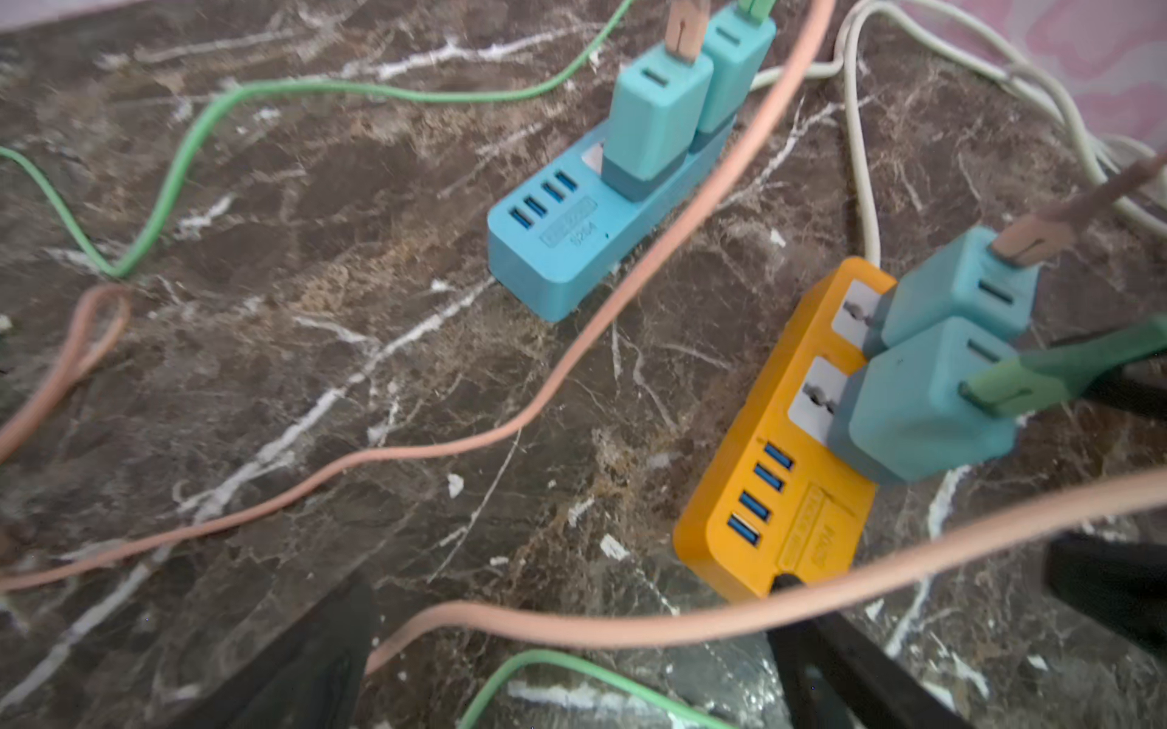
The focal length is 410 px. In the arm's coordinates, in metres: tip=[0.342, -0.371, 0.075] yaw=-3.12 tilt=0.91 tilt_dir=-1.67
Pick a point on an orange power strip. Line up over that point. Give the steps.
Orange power strip: pixel (777, 505)
Spot straight below the gripper: (545, 581)
Gap right in the picture ≈ 0.082 m
Gap up in the picture ≈ 0.023 m
Picture right, in the arm's axes = (cos(yaw), sin(yaw)) = (cos(-3.12), sin(-3.12)) = (-1.000, -0.022)
Picture up, in the arm's axes = (-sin(yaw), cos(yaw)) = (0.022, -1.000)
Move = gap right · picture right + gap up · picture up = 0.082 · (-1.000, -0.022) + 0.023 · (0.022, -1.000) = (-0.081, -0.025) m
New position = tip + move = (0.342, -0.371) + (-0.081, -0.025) = (0.261, -0.396) m
Length of the move = √((-0.081)² + (-0.025)²) = 0.085 m
Lined up before the move (within 0.02 m)? 0.085 ≥ 0.02, so no
